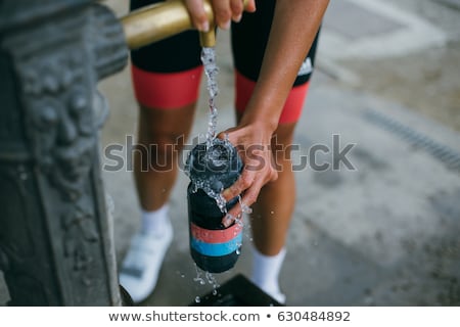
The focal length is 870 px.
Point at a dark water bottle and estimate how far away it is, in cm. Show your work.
Pixel: (208, 209)
Edges: (213, 141), (214, 272)
Span in pixels = sqrt((214 - 213)**2 + (272 - 141)**2) = 131 px
Actual span ~ 18.4 cm
Depth = focal length * actual span / span in pixels = 870 * 18.4 / 131 = 122.2 cm
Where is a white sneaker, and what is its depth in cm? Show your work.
Pixel: (144, 263)
Edges: (131, 296), (169, 223)
Span in pixels = sqrt((169 - 131)**2 + (296 - 223)**2) = 82 px
Actual span ~ 16.6 cm
Depth = focal length * actual span / span in pixels = 870 * 16.6 / 82 = 176.1 cm
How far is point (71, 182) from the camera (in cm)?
101.3
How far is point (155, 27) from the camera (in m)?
1.072
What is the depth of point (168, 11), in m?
1.088
